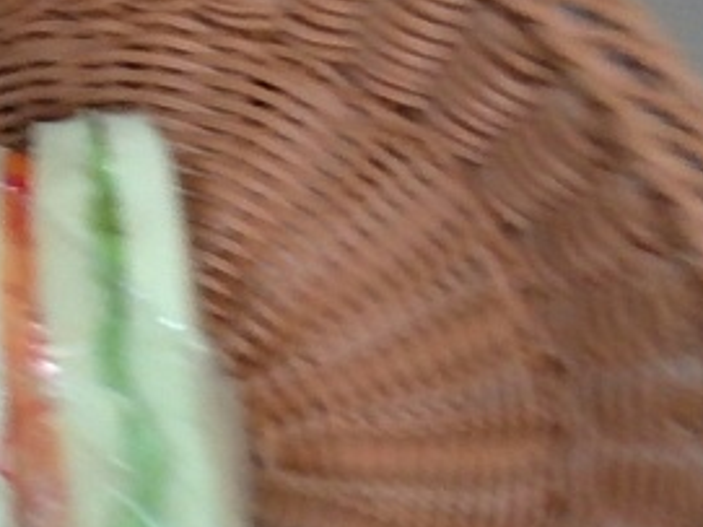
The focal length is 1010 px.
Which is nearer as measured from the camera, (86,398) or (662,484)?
(86,398)

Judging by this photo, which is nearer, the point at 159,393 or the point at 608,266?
the point at 159,393

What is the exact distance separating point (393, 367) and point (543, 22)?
0.280ft

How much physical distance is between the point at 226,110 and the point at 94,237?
0.047m

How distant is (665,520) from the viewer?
9.20 inches

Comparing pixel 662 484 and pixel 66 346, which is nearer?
pixel 66 346

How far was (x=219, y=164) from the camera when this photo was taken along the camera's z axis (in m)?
0.243

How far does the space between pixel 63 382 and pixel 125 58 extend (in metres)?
0.080

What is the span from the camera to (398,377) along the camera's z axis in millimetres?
250

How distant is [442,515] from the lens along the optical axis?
252 millimetres

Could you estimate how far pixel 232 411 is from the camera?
0.779ft

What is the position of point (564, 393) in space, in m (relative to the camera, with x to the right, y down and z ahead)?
(0.049, 0.031, 0.249)

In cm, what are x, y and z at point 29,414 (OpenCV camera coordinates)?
(-6.7, 3.1, 20.2)

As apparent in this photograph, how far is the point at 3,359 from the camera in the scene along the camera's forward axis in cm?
20.4

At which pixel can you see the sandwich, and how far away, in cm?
(94,502), 20.0 cm

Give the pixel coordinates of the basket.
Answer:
(553, 364)

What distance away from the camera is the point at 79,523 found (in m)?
0.199

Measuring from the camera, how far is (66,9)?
0.230 meters

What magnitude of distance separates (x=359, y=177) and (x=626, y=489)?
9.5cm
